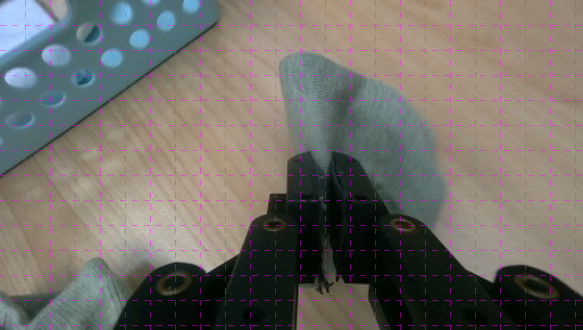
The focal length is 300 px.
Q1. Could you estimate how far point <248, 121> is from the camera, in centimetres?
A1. ~14.8 cm

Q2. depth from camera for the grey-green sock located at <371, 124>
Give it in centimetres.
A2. ~12.7 cm

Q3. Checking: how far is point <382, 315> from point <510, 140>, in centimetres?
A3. ~12.1 cm

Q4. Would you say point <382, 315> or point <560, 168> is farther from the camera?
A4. point <560, 168>

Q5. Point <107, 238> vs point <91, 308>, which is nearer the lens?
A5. point <91, 308>

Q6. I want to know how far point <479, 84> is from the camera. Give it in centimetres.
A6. ~15.3 cm

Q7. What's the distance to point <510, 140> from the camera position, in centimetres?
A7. ~14.3 cm

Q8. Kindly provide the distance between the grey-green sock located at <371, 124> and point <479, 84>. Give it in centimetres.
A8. ~7.2 cm

